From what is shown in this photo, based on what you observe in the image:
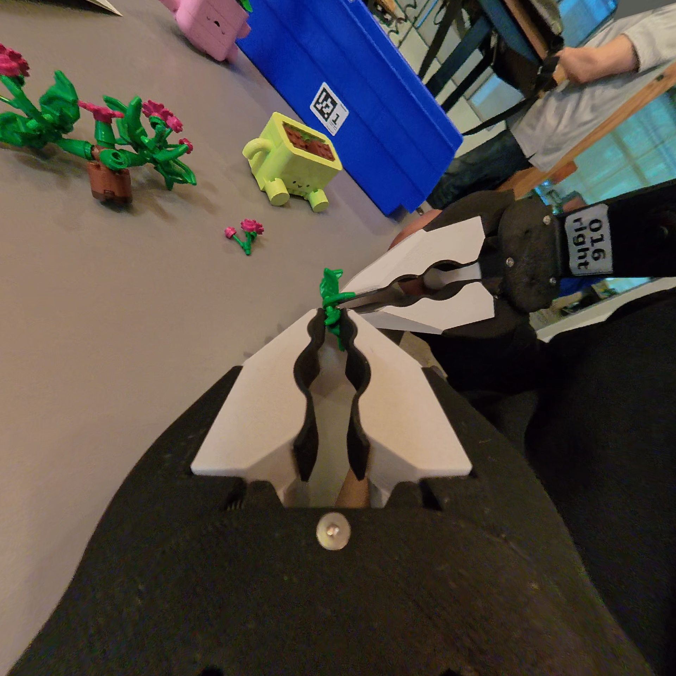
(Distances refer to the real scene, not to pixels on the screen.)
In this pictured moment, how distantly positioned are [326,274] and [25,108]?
0.130 meters

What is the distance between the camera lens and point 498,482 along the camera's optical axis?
62mm

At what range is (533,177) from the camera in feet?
6.580

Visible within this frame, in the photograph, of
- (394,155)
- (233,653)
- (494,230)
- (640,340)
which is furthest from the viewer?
(394,155)

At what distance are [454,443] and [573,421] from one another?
176mm

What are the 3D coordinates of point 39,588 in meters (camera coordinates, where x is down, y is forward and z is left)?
(0.070, 0.080, 0.084)

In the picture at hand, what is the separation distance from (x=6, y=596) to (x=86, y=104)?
17.3 cm

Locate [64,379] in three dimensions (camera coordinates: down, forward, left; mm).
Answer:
(15, 103, 99)

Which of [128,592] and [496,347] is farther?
[496,347]

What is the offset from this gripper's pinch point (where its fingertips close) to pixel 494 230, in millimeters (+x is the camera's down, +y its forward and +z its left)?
(-53, 24, -98)

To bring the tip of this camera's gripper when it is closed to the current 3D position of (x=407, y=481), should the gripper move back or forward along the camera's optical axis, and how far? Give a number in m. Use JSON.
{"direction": "back", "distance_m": 0.088}

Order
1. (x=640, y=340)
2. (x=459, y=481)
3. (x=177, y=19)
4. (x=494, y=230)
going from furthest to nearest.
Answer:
(x=177, y=19) > (x=640, y=340) > (x=494, y=230) > (x=459, y=481)

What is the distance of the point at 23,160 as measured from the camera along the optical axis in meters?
0.127

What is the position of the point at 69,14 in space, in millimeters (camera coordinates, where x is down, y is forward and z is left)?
(-208, 183, 173)

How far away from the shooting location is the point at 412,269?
158 mm

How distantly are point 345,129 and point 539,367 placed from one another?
1.095 ft

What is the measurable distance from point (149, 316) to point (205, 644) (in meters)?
0.127

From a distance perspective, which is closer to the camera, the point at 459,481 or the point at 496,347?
the point at 459,481

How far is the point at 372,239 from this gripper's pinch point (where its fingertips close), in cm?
19.4

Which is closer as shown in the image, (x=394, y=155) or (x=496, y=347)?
(x=496, y=347)

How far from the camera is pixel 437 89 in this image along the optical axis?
4.296 feet

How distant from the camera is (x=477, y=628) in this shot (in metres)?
0.040

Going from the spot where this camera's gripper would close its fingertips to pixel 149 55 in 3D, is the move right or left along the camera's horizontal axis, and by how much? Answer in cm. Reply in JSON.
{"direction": "left", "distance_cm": 14.3}

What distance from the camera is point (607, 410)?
18.2 centimetres

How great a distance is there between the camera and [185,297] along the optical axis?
14.7 centimetres

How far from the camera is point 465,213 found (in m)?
0.167

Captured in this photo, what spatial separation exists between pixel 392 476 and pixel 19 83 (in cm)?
20.5
